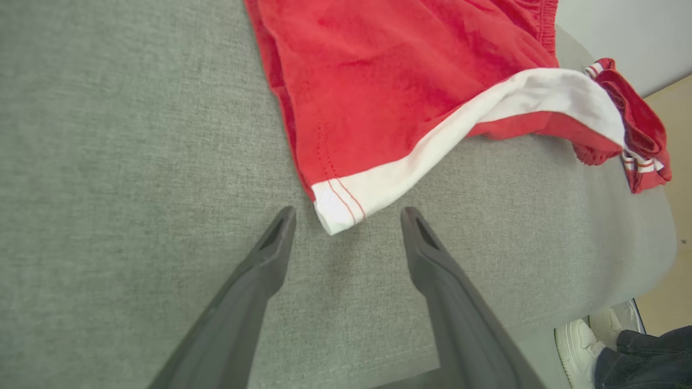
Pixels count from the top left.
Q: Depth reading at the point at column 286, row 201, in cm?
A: 11.4cm
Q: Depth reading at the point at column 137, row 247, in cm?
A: 9.0cm
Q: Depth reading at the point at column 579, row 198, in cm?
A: 22.9cm
